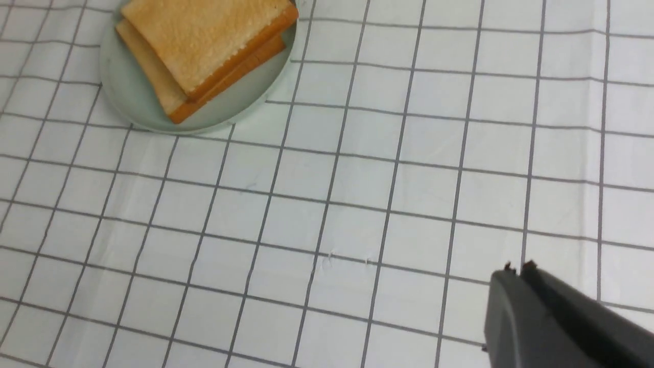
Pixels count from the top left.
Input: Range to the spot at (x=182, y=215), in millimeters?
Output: 380 millimeters
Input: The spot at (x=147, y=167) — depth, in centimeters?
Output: 40.3 centimeters
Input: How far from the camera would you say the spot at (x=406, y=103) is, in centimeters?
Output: 36.6 centimeters
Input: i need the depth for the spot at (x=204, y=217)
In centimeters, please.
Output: 37.6 centimeters
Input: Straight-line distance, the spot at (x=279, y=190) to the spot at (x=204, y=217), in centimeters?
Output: 6.6 centimeters
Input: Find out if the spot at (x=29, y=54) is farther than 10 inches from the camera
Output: yes
